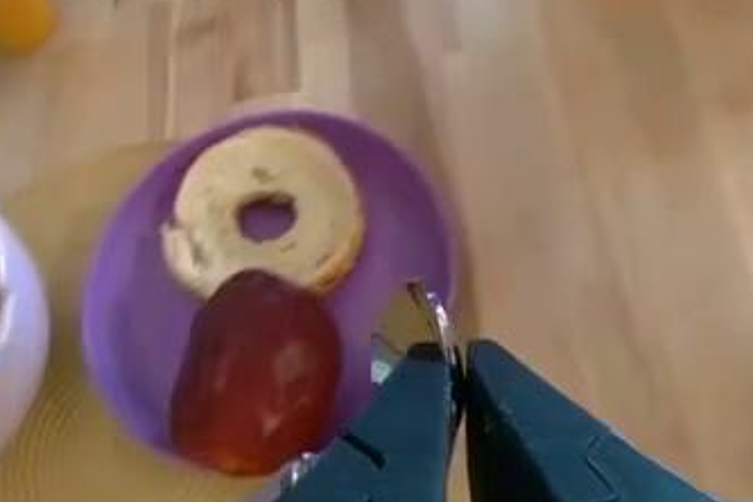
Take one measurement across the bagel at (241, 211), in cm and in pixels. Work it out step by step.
Physical size ≈ 10.1 cm
Edge pixels: (172, 214), (359, 207)
Size in the image = sqrt((359 - 172)^2 + (214 - 207)^2) = 187 px
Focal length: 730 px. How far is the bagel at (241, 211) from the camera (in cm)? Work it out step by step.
Distance from the camera = focal length * physical size / size in the image = 730 * 10.1 / 187 = 39.4 cm
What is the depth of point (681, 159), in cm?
38.7
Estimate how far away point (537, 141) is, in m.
0.406
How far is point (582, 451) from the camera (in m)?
0.070
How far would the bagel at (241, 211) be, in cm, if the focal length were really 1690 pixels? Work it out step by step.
Distance from the camera = focal length * physical size / size in the image = 1690 * 10.1 / 187 = 91.3 cm
